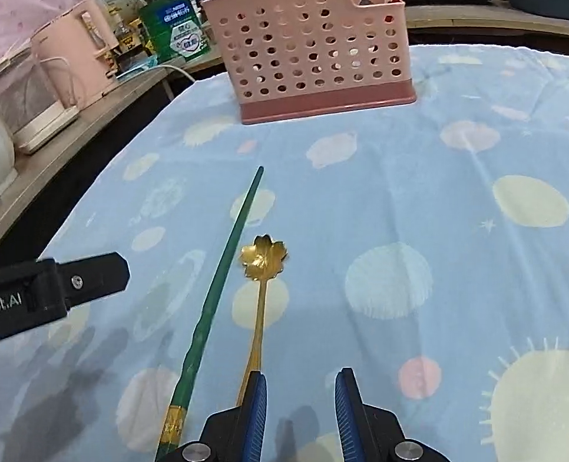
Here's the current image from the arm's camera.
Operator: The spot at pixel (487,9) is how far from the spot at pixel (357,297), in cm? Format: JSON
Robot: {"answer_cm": 81.2}
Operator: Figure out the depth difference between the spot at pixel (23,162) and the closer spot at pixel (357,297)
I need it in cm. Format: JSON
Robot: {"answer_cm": 40.4}
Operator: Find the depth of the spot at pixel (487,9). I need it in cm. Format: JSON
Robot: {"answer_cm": 61.6}
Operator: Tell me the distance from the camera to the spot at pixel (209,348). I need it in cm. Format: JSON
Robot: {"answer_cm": 18.4}
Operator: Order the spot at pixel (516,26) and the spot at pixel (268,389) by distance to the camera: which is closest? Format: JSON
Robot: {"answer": "spot at pixel (268,389)"}
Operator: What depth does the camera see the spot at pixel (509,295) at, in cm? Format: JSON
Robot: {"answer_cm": 15.3}
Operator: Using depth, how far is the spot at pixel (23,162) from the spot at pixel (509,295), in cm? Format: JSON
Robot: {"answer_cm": 78.1}
